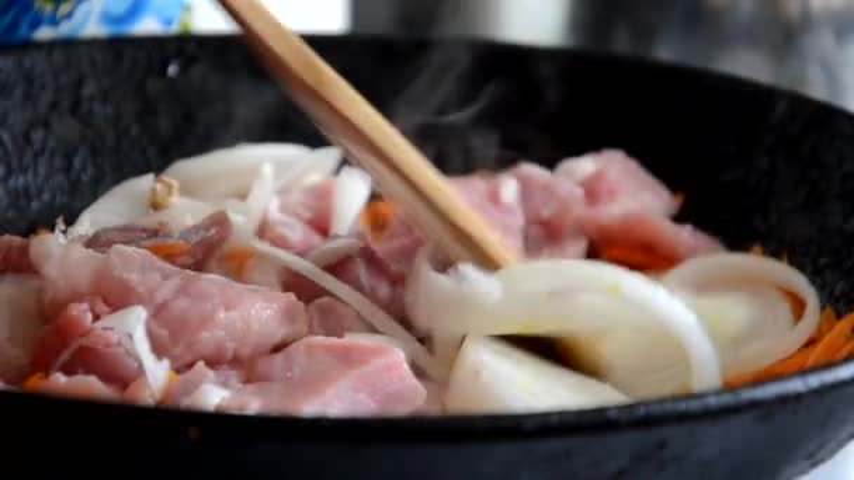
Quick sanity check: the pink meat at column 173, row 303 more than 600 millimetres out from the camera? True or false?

False.

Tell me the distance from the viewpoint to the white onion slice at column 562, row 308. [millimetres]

About 409 millimetres.

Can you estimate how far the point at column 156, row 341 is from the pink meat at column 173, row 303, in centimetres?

It comes to 1 centimetre.

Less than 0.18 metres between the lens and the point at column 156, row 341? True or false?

False.

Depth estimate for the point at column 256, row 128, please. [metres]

Its depth is about 0.55 metres.

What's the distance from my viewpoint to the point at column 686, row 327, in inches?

About 16 inches from the camera.

